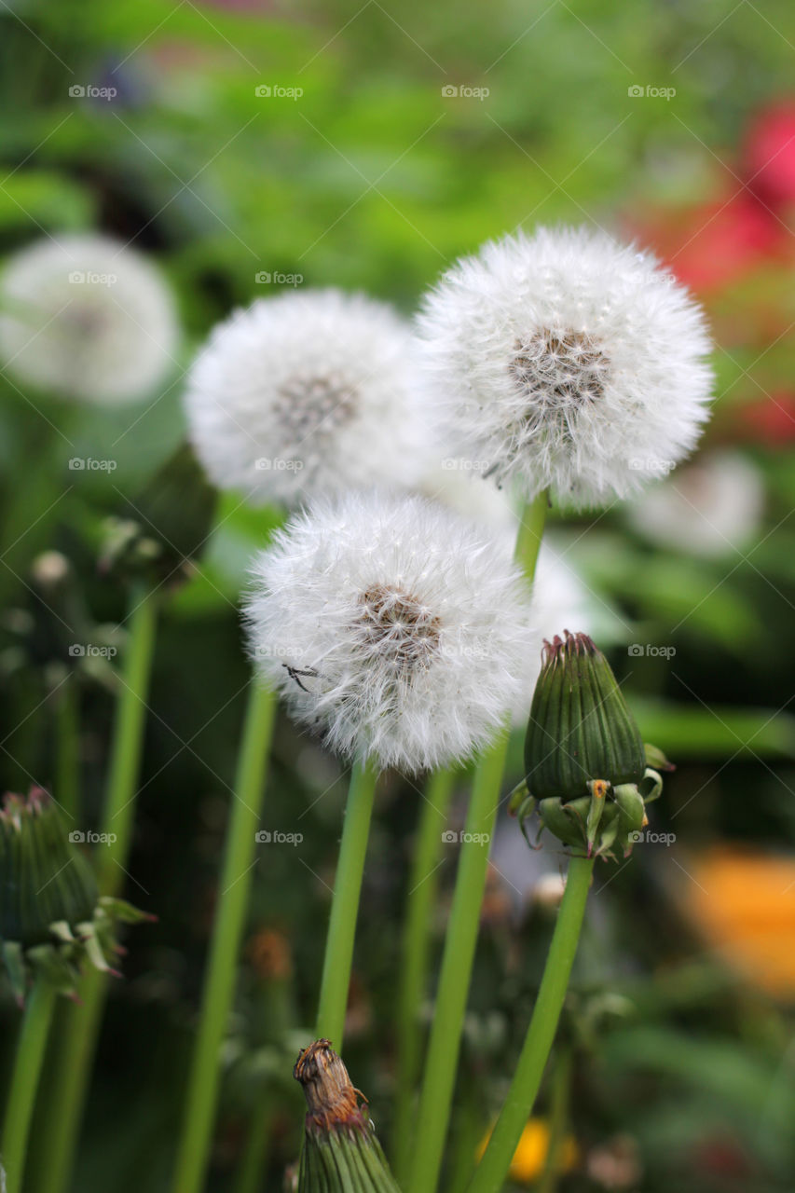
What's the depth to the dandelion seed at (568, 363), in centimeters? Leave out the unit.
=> 24.6
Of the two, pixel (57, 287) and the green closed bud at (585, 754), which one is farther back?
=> pixel (57, 287)
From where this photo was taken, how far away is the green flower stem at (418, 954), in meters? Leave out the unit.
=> 0.318
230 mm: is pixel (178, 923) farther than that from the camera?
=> Yes.
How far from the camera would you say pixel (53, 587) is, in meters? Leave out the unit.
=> 0.328
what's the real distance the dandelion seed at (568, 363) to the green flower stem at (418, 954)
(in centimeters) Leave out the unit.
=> 13.2
